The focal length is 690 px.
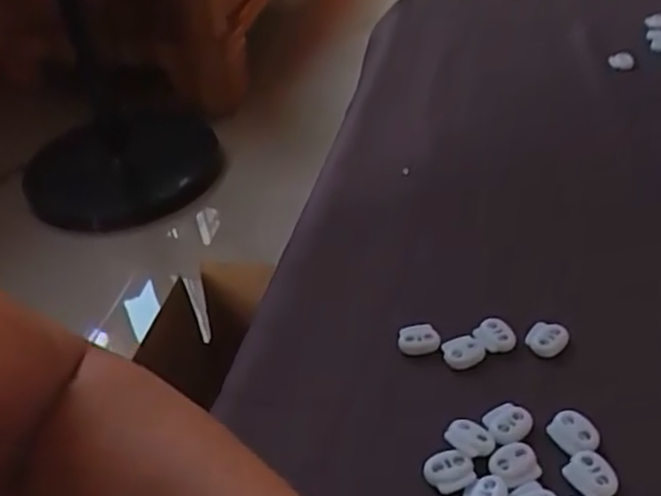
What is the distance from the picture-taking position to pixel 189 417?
0.290 m

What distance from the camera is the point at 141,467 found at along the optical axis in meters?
0.270

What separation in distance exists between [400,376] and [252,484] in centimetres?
13.3

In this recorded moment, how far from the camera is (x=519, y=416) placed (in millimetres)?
332

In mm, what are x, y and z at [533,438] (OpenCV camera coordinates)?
(95, 89, 323)

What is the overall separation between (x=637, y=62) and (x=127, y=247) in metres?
1.293

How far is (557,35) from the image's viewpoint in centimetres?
65.2

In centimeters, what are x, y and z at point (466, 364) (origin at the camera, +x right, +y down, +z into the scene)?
(7.2, 6.1, 36.4)

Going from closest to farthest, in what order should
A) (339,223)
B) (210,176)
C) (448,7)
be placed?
1. (339,223)
2. (448,7)
3. (210,176)

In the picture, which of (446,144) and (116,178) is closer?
(446,144)

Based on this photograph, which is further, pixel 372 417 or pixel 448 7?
pixel 448 7

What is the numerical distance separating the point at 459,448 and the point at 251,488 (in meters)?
0.110

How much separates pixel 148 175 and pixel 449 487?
1.441 m

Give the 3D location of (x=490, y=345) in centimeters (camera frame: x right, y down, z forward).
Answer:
(8.6, 5.3, 37.1)

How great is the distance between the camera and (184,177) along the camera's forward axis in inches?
63.61

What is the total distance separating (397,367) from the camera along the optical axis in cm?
37.5

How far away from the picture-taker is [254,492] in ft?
0.829

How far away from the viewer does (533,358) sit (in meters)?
0.364

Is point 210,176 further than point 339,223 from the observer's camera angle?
Yes

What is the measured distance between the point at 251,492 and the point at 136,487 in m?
0.046

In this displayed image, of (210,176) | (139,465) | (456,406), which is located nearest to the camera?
(139,465)

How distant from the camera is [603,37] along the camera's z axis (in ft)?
2.105

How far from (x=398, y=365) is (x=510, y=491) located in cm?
9.5
